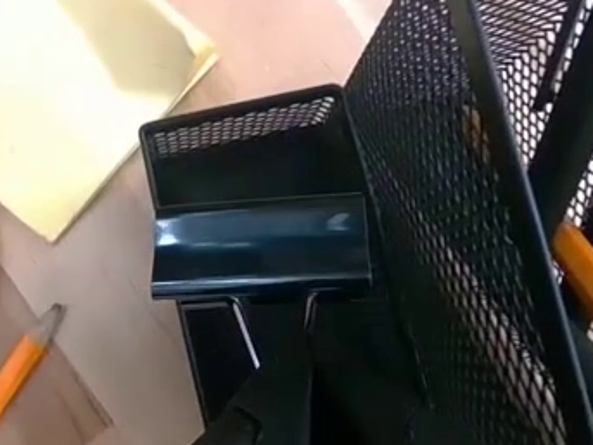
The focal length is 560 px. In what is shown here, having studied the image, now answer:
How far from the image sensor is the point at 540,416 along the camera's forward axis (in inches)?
3.35

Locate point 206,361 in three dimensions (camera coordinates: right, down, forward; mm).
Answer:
(-24, 37, 148)

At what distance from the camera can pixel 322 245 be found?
123 mm

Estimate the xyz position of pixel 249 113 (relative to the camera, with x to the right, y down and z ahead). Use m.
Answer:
(-0.013, -0.028, 0.150)

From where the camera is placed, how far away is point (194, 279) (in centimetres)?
11.9

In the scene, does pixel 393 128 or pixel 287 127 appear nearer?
pixel 393 128

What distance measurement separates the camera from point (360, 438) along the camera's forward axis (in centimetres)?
6.9

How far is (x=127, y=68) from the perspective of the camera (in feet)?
0.541

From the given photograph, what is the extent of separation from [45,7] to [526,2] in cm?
12.9

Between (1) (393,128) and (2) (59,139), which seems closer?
(1) (393,128)

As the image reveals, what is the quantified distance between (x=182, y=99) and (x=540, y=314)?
121mm

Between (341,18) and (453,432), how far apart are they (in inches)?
5.69

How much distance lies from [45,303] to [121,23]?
8.4 cm

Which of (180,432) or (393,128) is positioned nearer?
(393,128)

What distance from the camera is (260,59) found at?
175 mm

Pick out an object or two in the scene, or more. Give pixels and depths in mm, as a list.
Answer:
- black binder clip (260, 246): 123 mm

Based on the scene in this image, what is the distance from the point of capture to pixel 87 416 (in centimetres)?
15.0

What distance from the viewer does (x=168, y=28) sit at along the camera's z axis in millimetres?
169
